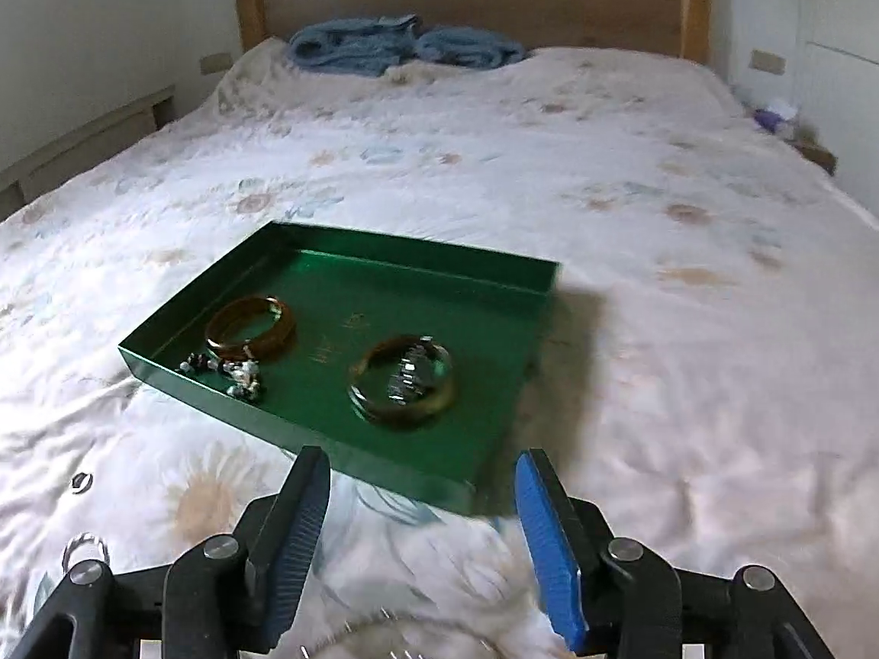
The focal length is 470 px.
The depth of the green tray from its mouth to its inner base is 2.7 centimeters.
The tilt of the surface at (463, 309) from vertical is 88°.
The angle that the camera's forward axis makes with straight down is 51°.
